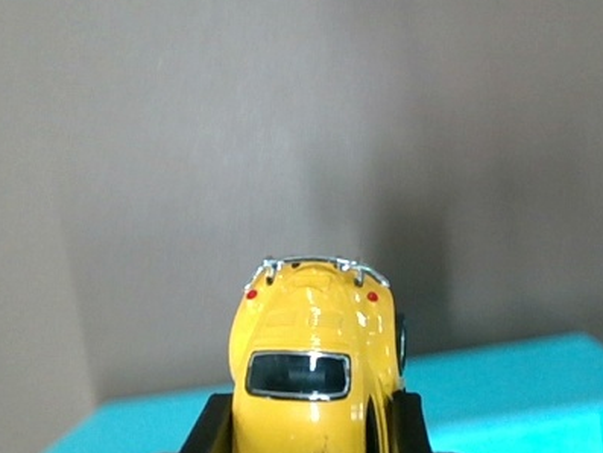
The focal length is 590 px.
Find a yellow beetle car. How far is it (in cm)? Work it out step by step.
Position in the image: (316, 336)
Edges: (233, 408), (388, 408)
Apparent size = 388 − 233 = 155 px
Real size ≈ 3.9 cm
Distance from the camera = focal length × real size ÷ apparent size = 590 × 3.9 ÷ 155 = 14.8 cm
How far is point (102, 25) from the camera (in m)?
0.30
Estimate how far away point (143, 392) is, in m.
0.33
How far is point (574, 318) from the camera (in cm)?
32.1
